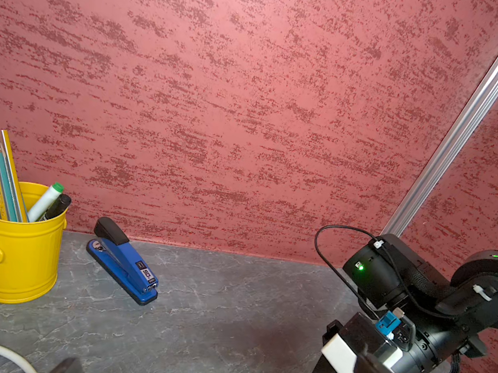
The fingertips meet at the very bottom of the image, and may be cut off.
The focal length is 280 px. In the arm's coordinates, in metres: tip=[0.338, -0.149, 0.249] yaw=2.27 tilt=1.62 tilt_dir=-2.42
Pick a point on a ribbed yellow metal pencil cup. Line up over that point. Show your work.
Ribbed yellow metal pencil cup: pixel (16, 249)
Where the gripper would land: below the image
Gap right in the image ≈ -0.186 m
Gap up in the image ≈ 0.207 m
Image right, in the arm's axes = (cos(yaw), sin(yaw)) = (cos(2.27), sin(2.27)) = (-0.644, 0.765)
Image up, in the arm's axes = (-sin(yaw), cos(yaw)) = (-0.765, -0.644)
Move = gap right · image right + gap up · image up = -0.186 · (-0.644, 0.765) + 0.207 · (-0.765, -0.644) = (-0.039, -0.276) m
New position = tip + move = (0.338, -0.149) + (-0.039, -0.276) = (0.299, -0.425) m
Length of the move = √((-0.039)² + (-0.276)²) = 0.279 m
Lined up to begin with (within 0.02 m)? 0.279 ≥ 0.02, so no
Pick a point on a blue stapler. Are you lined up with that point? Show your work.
Blue stapler: pixel (112, 251)
Where the gripper would land: below the image
Gap right in the image ≈ -0.104 m
Gap up in the image ≈ 0.315 m
Image right, in the arm's axes = (cos(yaw), sin(yaw)) = (cos(2.27), sin(2.27)) = (-0.644, 0.765)
Image up, in the arm's axes = (-sin(yaw), cos(yaw)) = (-0.765, -0.644)
Move = gap right · image right + gap up · image up = -0.104 · (-0.644, 0.765) + 0.315 · (-0.765, -0.644) = (-0.174, -0.282) m
New position = tip + move = (0.338, -0.149) + (-0.174, -0.282) = (0.164, -0.431) m
Length of the move = √((-0.174)² + (-0.282)²) = 0.331 m
Lined up (within 0.02 m)? 0.331 ≥ 0.02, so no
